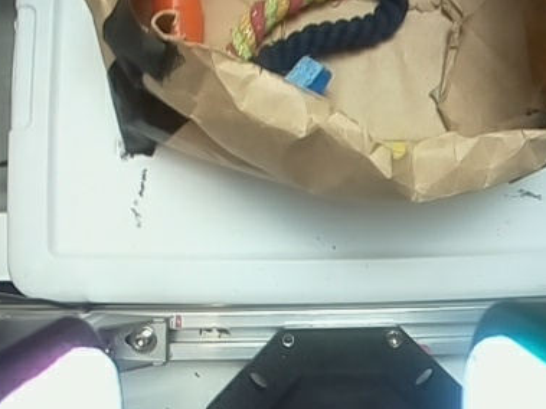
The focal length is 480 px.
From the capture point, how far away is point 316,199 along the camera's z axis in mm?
292

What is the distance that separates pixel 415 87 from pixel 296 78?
0.080 meters

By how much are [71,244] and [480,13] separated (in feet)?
0.963

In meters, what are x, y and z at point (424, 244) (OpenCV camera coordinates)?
(0.093, 0.025, 0.291)

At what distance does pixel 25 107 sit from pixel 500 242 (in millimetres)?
310

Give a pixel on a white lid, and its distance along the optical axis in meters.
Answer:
[330, 229], 0.291 meters

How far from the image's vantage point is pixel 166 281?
11.41 inches

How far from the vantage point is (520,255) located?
0.291 m

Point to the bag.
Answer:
(316, 136)

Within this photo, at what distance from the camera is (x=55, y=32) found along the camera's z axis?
0.968 ft

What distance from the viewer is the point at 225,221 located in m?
0.291

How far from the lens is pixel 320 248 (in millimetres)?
291

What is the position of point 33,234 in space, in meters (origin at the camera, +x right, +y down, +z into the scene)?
(-0.147, 0.019, 0.291)

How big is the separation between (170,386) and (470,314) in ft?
0.616

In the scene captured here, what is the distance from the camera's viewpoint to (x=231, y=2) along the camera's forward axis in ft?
0.968

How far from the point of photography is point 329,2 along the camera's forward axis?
294mm
